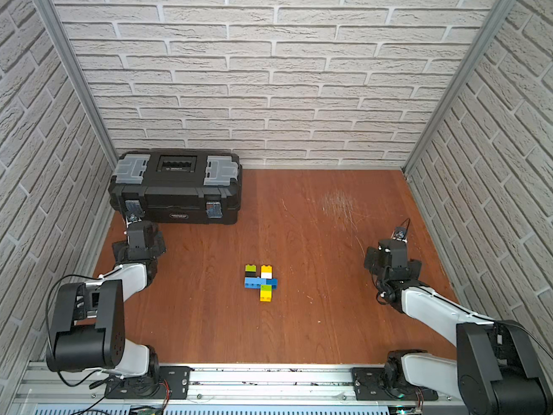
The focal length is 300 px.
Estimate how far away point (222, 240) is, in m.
1.02
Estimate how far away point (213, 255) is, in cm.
98.1
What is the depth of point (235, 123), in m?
1.12
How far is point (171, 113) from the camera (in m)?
1.09
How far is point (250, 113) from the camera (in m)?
1.08
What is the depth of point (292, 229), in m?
1.05
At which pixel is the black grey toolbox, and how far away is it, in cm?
(147, 186), 92.1 cm
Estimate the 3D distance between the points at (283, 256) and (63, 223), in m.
0.68
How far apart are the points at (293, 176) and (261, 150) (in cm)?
16.6
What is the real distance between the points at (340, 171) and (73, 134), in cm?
96.4
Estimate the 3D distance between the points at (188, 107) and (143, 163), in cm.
25.7
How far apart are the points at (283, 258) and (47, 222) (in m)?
0.69
